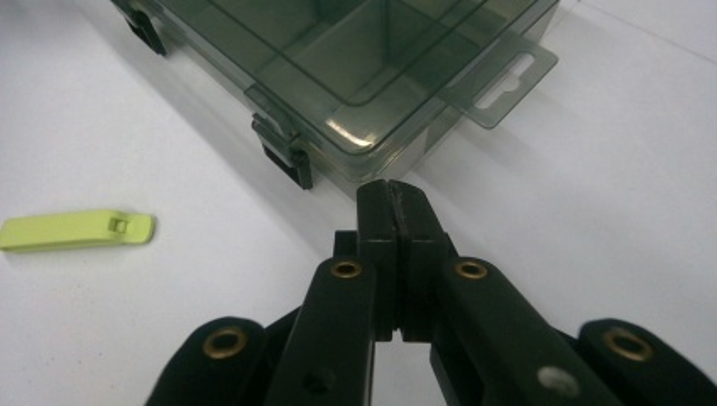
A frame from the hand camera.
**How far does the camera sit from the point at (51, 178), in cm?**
17.4 cm.

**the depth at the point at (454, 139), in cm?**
16.2 cm.

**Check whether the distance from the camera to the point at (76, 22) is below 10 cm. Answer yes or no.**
No.

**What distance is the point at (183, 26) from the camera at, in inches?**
5.6 in.

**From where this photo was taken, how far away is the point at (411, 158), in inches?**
5.8 in.

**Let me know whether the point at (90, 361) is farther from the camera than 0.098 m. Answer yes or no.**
Yes.

